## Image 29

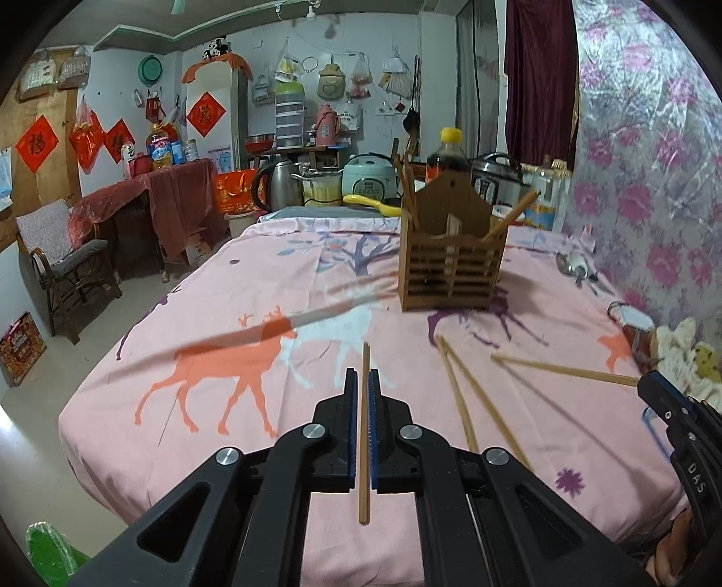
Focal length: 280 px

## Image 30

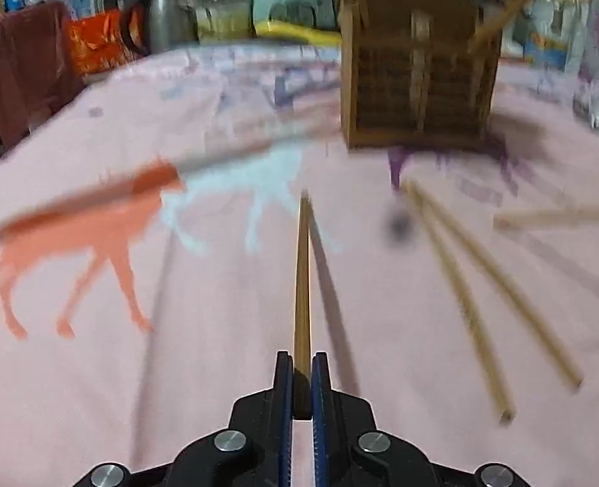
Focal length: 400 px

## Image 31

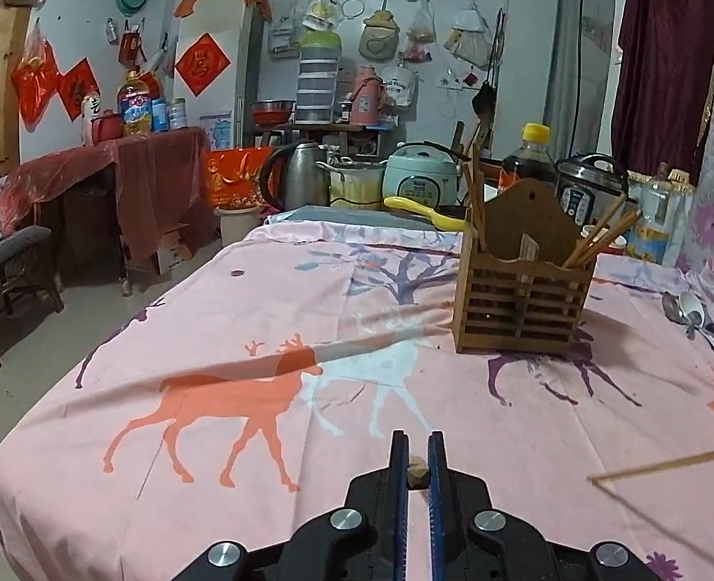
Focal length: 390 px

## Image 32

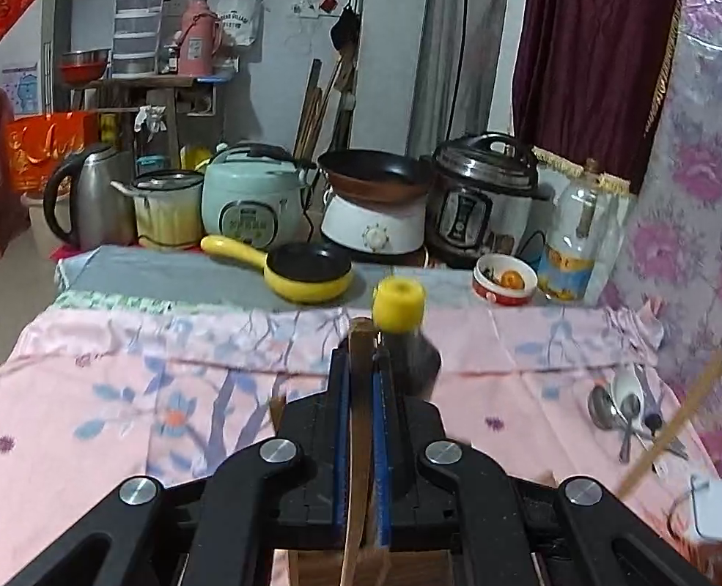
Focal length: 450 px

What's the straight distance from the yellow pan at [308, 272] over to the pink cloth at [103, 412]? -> 41.0 centimetres
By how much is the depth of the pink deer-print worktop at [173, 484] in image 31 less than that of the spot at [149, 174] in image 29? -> 86.6 centimetres
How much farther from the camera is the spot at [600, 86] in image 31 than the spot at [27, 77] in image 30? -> 54.6 centimetres
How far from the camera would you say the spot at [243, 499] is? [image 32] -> 7.0 centimetres
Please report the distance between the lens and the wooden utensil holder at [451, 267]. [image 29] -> 37.1 centimetres
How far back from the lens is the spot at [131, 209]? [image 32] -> 88.3 centimetres
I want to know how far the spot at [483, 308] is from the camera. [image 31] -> 41.5 centimetres
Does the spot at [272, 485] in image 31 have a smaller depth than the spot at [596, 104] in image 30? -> yes
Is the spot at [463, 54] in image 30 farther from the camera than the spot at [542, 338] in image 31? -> no
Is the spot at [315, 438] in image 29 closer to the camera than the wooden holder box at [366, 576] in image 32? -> yes
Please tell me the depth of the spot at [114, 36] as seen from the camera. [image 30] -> 169.7 centimetres
